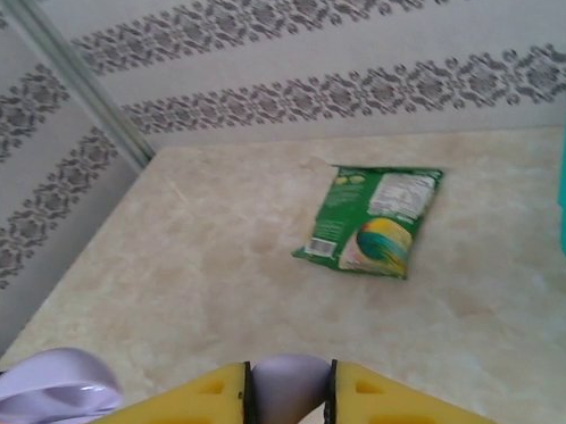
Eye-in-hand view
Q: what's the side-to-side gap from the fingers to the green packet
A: 8.8 centimetres to the right
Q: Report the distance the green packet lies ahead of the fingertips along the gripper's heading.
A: About 37.2 centimetres
